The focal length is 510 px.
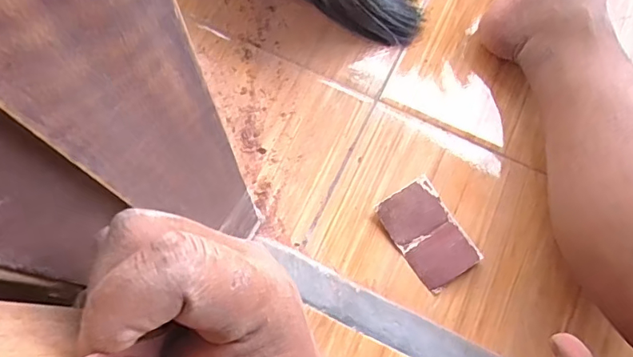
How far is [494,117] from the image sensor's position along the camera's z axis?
1.818 feet

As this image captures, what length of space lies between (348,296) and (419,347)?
78 millimetres

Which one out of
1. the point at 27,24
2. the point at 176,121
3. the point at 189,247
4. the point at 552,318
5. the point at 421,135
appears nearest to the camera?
the point at 27,24

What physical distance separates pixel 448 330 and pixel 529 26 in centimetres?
30.9

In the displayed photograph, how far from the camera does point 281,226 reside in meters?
0.498

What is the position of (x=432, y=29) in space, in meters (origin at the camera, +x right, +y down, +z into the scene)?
(0.130, -0.166, 0.565)

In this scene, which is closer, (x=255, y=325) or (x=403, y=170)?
(x=255, y=325)

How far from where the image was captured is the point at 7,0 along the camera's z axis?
107 millimetres

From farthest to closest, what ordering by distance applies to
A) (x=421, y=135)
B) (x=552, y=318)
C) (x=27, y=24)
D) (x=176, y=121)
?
(x=421, y=135) > (x=552, y=318) > (x=176, y=121) > (x=27, y=24)

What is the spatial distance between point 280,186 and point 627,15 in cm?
45.8

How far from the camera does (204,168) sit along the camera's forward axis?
0.267 metres

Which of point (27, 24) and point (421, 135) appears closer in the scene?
point (27, 24)

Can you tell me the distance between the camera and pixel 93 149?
0.162 meters

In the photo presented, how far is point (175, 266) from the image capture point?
5.32 inches

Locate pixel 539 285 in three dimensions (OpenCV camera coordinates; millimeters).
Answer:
(211, 101, 477)

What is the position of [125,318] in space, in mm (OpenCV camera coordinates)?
(-51, 37, 134)

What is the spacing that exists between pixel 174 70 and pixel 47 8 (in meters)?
0.070

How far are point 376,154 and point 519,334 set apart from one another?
0.718 feet

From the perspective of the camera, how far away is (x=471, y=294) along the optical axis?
0.480 meters

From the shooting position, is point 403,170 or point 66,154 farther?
point 403,170

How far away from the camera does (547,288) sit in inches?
18.66

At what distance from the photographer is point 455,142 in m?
0.530

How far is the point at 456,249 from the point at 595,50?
221mm
